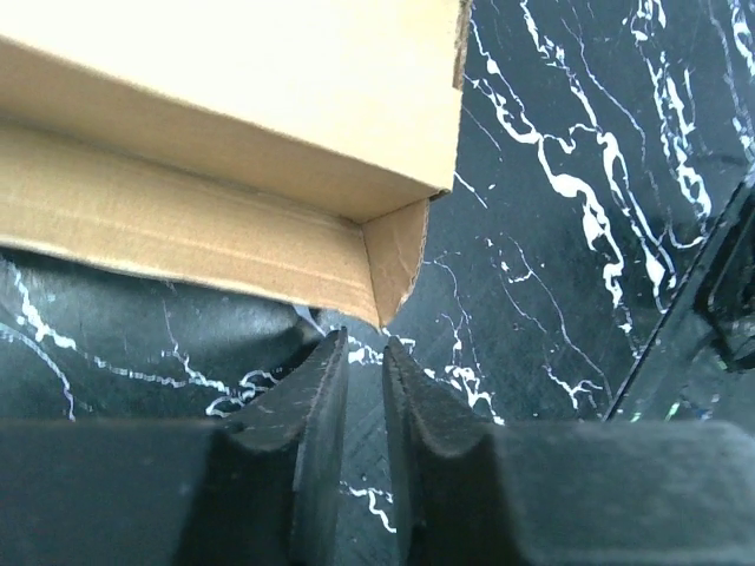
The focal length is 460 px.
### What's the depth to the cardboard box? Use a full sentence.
The estimated depth of the cardboard box from the camera is 11.0 centimetres.

